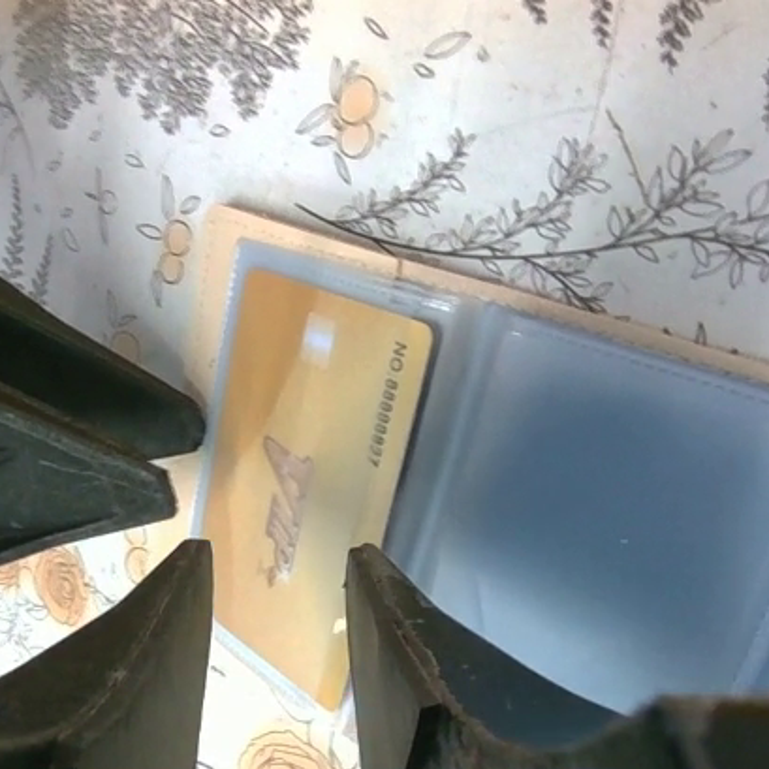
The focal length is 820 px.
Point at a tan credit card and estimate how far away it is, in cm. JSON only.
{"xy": [326, 361], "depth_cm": 17.2}
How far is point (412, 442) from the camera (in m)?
0.160
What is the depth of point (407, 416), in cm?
15.9
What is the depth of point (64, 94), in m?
0.234
